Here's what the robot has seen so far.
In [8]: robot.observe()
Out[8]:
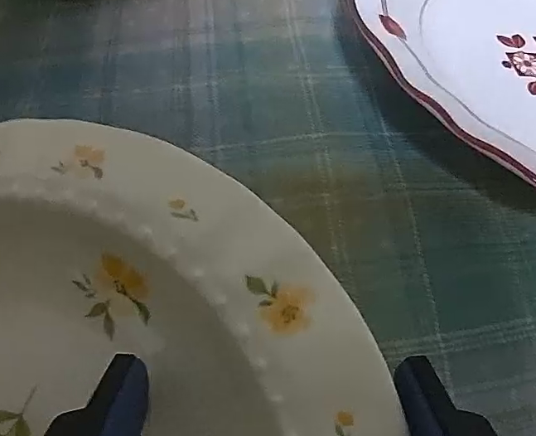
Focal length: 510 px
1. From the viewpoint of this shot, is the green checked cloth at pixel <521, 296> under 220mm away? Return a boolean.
True
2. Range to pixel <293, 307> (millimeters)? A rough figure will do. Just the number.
109
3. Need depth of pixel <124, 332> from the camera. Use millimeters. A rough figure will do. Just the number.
127
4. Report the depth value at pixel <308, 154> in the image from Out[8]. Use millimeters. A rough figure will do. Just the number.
169
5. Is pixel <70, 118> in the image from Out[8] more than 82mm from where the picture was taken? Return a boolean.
True
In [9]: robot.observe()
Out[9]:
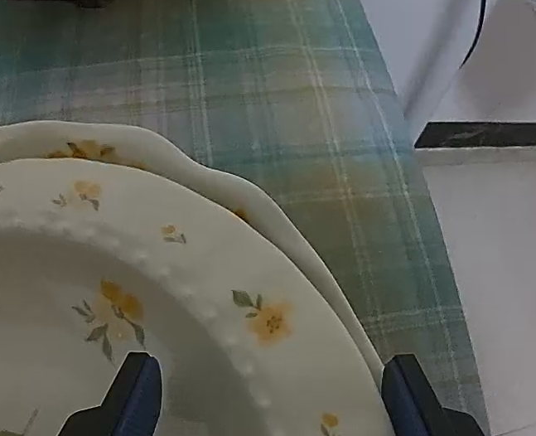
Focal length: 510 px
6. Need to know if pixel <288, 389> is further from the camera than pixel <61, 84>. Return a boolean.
False
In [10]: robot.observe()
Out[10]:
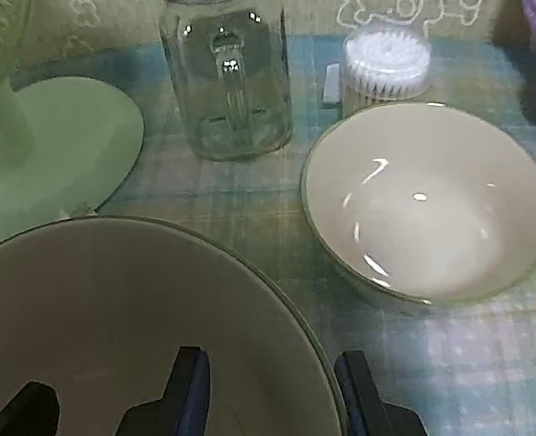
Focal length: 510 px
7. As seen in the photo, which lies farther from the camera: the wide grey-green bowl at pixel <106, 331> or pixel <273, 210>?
pixel <273, 210>
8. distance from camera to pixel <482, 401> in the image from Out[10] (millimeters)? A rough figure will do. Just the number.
233
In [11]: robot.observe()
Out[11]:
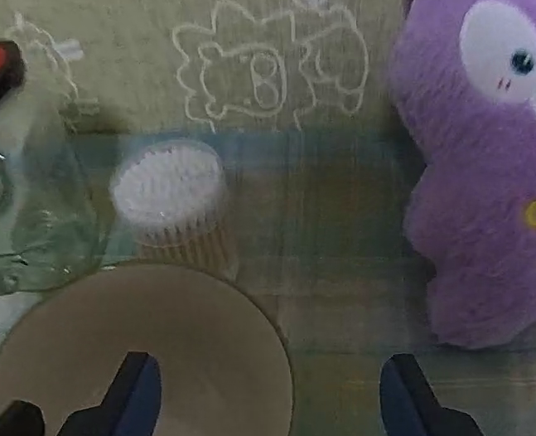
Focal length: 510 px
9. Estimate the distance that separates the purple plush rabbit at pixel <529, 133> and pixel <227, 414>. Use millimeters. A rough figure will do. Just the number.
168
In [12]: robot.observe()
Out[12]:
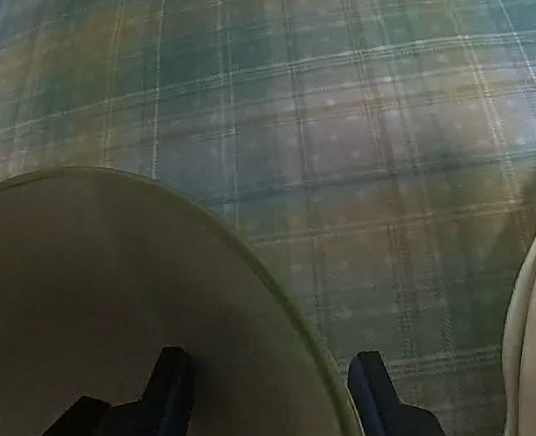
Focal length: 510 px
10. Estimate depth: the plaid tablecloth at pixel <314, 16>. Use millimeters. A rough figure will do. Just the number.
220
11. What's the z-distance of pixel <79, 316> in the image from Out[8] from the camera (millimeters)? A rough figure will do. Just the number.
130
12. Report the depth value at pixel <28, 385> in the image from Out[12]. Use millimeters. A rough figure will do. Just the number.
122
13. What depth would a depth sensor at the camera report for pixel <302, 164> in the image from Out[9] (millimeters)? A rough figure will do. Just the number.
196
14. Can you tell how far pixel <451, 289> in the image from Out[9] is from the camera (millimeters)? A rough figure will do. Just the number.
176
